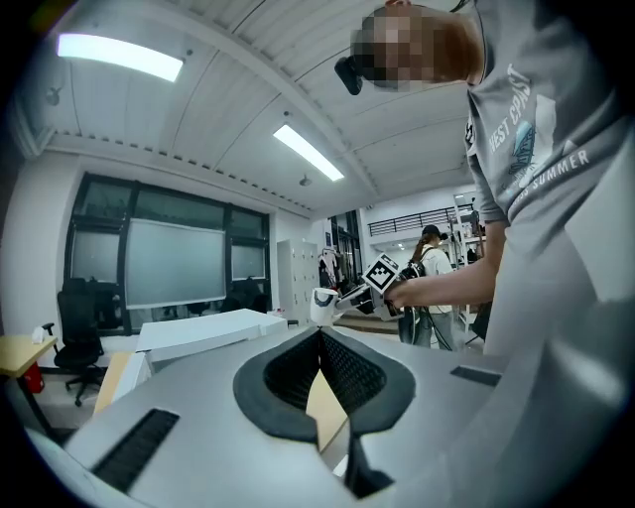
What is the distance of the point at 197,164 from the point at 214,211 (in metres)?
0.97

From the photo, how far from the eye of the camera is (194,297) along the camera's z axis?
80.83 inches

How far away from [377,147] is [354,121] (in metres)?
0.64

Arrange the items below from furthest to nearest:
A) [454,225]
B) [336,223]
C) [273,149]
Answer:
1. [336,223]
2. [454,225]
3. [273,149]

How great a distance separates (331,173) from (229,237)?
7.264 feet

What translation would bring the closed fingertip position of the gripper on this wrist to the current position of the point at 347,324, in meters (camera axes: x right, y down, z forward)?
(0.583, 1.417, 2.707)

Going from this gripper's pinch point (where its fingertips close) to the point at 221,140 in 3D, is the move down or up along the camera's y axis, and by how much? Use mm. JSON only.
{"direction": "up", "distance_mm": 1564}

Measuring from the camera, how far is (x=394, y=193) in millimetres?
2975

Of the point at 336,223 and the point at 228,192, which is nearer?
the point at 228,192

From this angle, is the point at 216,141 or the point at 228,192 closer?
the point at 216,141

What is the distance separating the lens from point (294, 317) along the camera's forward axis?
9.052 ft

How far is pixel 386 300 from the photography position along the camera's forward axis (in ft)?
1.15

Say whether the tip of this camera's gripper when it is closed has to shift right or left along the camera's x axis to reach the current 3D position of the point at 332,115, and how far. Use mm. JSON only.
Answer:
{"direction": "right", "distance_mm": 163}

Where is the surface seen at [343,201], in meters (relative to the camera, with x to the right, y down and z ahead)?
(0.650, -1.294, 3.699)

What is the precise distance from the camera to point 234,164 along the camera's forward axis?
6.752ft

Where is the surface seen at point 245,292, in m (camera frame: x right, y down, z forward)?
(-0.704, 0.387, 1.338)

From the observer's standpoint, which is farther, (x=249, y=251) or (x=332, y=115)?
(x=249, y=251)

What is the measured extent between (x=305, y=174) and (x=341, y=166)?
66.5 cm

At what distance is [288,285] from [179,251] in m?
2.06

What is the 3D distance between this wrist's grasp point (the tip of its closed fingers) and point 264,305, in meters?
1.64

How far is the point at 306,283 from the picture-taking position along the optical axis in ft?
10.36

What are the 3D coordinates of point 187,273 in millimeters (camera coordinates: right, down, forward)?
(-2178, 351, 2004)

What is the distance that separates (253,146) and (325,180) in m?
1.51

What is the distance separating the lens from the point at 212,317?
19.39 inches

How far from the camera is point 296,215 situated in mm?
3867

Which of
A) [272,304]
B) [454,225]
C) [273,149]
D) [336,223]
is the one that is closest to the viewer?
[273,149]

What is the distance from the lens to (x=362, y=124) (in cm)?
153.0
